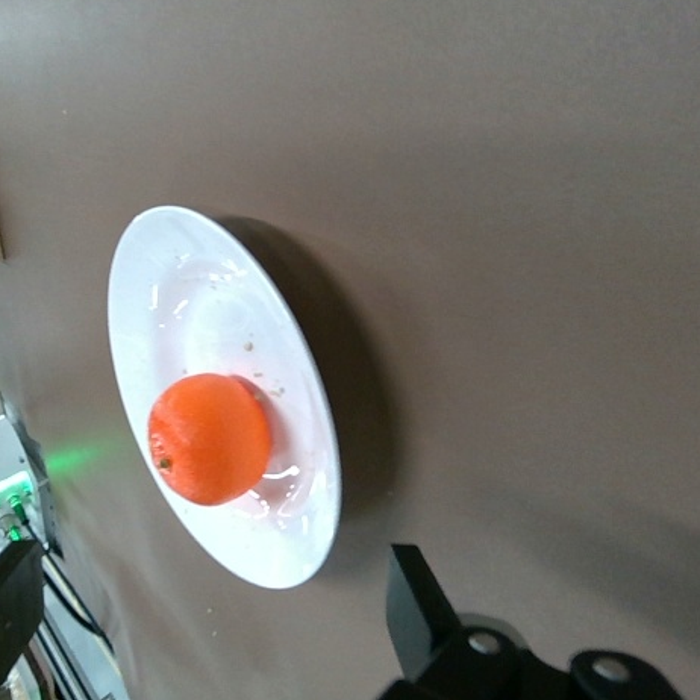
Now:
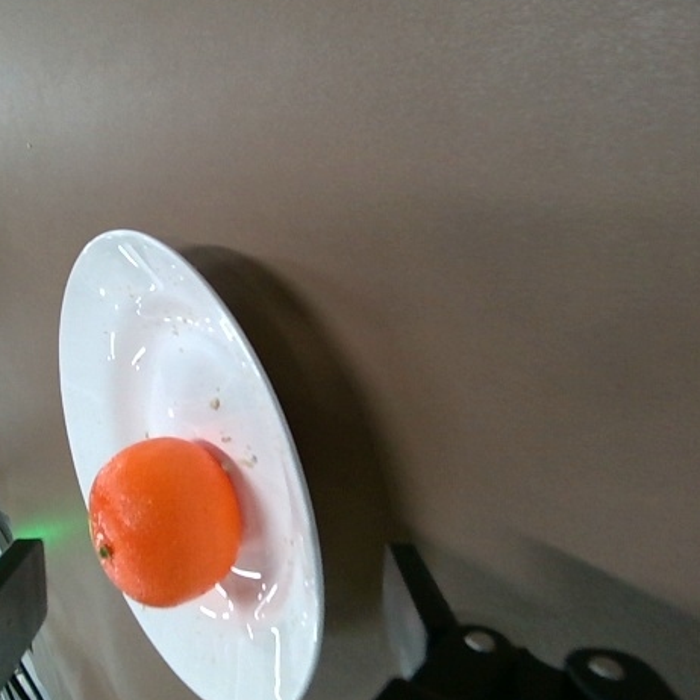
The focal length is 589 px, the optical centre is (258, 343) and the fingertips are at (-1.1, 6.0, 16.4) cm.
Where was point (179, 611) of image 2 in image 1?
[221, 508]
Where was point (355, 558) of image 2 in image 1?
[362, 465]
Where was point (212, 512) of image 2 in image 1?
[249, 432]
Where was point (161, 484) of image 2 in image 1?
[209, 410]
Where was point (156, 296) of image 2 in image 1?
[198, 258]
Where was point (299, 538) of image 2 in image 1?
[322, 449]
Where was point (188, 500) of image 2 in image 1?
[231, 423]
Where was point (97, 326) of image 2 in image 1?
[144, 281]
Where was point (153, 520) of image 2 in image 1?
[204, 438]
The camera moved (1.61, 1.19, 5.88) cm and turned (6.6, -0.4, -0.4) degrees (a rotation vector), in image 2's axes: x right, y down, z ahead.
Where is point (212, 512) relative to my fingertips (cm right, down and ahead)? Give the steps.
Same point in image 1: (249, 432)
Lens distortion: small
Corrected for the turn = (249, 432) rotated by (-6.6, 0.4, 0.4) degrees = (252, 503)
Disparity in x = 252 - 212 = 40 px
Pixels from centre = 252 - 258 = -6 px
Depth = (focal length * move right - pixels from centre * move ahead) / disparity = (589 * 1.61 - (-6) * 5.88) / 40 = (948.29 - (-35.28)) / 40 = 983.57 / 40 = 24.6 cm
Right of the camera = (x - centre x) * depth / focal length = (212 - 258) * 24.6 / 589 = -1.9 cm
Down from the camera = (y - centre y) * depth / focal length = (512 - 343) * 24.6 / 589 = 7.1 cm
Offset = (right, down, depth) - fingertips = (-1.9, 7.1, 24.6) - (-1.1, 6.0, 16.4) = (-0.8, 1.1, 8.2) cm
Between the fingers? no
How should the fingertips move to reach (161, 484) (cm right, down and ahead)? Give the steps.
Same point in image 1: (209, 410)
Lens distortion: small
Corrected for the turn = (209, 410) rotated by (-6.6, 0.4, 0.4) degrees = (211, 480)
Disparity in x = 211 - 161 = 50 px
Pixels from centre = 211 - 258 = -47 px
Depth = (focal length * move right - pixels from centre * move ahead) / disparity = (589 * 1.61 - (-47) * 5.88) / 50 = (948.29 - (-276.36)) / 50 = 1224.65 / 50 = 24.5 cm
Right of the camera = (x - centre x) * depth / focal length = (161 - 258) * 24.5 / 589 = -4.0 cm
Down from the camera = (y - centre y) * depth / focal length = (484 - 343) * 24.5 / 589 = 5.9 cm
Offset = (right, down, depth) - fingertips = (-4.0, 5.9, 24.5) - (-1.1, 6.0, 16.4) = (-2.9, -0.1, 8.1) cm
Between the fingers? no
